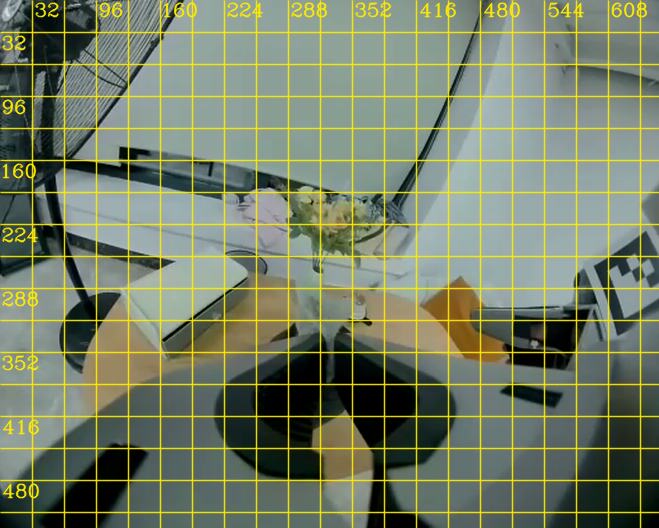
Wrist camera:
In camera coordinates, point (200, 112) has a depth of fifty-six centimetres.
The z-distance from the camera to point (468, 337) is seventy-six centimetres.
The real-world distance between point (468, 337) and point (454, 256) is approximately sixty-three centimetres.
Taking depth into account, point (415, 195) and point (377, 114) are fifty-one centimetres apart.
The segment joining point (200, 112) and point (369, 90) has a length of seventy-seven centimetres.
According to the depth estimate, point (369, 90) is sixty-eight centimetres from the camera.
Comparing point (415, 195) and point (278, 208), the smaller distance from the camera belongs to point (278, 208).
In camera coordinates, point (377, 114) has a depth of seventy-six centimetres.
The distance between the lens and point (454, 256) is one hundred nineteen centimetres.
